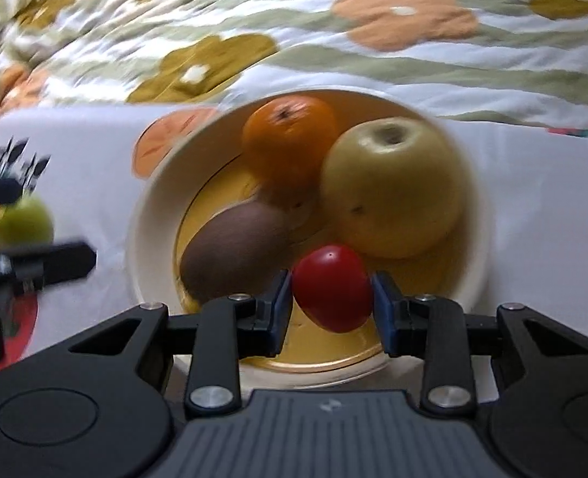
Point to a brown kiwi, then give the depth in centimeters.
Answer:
(234,251), 19.6 centimeters

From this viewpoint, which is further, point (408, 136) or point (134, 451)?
point (408, 136)

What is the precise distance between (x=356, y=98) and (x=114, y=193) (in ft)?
0.639

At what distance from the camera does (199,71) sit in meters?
0.682

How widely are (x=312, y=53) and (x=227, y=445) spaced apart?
26.52 inches

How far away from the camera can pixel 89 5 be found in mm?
956

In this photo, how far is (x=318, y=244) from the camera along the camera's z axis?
0.746 ft

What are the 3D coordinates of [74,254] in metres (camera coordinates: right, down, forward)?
(-0.088, 0.009, 0.145)

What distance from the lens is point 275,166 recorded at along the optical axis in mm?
225

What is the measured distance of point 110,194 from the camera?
29.3cm

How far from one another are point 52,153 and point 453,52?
0.604 metres

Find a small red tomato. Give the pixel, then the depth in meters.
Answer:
(334,287), 0.132 meters

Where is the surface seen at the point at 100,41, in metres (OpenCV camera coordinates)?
(-0.518, -0.490, 0.875)

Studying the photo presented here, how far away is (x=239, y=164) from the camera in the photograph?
27.1 centimetres

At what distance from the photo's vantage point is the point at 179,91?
0.674 meters

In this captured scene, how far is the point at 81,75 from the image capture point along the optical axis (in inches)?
32.20

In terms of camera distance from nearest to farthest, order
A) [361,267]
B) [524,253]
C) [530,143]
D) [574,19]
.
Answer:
[361,267], [524,253], [530,143], [574,19]

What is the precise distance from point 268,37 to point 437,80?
13.00 inches

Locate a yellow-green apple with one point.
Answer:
(391, 186)

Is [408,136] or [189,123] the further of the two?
[189,123]

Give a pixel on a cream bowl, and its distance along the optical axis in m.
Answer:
(150, 229), 0.232 m
